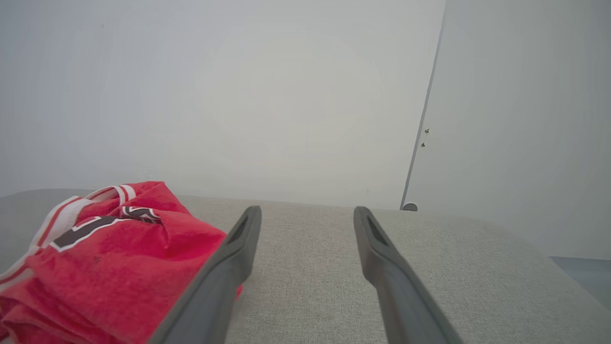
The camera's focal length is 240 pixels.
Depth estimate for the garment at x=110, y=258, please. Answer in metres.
The camera is 0.167 m from the garment at x=110, y=258.
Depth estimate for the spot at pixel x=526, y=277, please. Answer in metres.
The camera is 0.304 m from the spot at pixel x=526, y=277.
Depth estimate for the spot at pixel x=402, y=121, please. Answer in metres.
The camera is 0.571 m from the spot at pixel x=402, y=121.
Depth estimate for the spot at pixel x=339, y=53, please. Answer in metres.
The camera is 0.523 m from the spot at pixel x=339, y=53.
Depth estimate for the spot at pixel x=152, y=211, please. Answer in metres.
The camera is 0.198 m from the spot at pixel x=152, y=211.
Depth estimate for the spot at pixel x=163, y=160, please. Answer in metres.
The camera is 0.646 m from the spot at pixel x=163, y=160.
